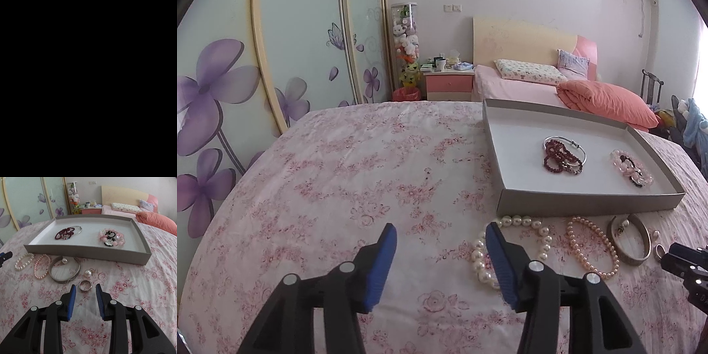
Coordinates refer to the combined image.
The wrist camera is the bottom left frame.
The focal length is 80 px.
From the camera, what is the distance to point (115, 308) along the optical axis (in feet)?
0.224

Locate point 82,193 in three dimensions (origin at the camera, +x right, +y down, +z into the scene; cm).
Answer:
(-12.6, -177.4, 150.7)

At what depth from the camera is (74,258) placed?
17.6 cm

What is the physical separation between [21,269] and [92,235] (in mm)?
226

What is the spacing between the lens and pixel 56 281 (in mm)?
144

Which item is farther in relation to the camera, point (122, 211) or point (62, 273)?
point (122, 211)

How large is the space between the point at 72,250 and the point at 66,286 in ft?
0.238

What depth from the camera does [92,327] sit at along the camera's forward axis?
0.312 feet

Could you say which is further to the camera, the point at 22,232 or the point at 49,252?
the point at 22,232

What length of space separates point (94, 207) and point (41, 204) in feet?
3.553

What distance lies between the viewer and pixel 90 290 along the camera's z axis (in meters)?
0.133

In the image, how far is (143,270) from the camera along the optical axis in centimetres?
14.7

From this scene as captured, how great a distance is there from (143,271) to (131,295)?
62 mm

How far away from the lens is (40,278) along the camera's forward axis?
153 millimetres

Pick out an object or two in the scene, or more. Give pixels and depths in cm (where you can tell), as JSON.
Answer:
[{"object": "white pearl bracelet", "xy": [24, 261]}, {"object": "bed", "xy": [116, 212], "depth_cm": 128.6}, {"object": "pink floral cloth", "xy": [154, 286], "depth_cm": 12.2}, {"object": "silver bangle", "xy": [64, 272]}, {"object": "ring", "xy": [85, 285]}, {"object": "grey tray", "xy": [86, 252], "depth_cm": 16.1}]

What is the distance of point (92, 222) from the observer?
293 millimetres

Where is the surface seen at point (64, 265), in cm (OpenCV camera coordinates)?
(-5.1, 0.0, 17.1)

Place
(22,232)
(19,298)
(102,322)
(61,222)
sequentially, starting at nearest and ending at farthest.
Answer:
(102,322) < (19,298) < (61,222) < (22,232)
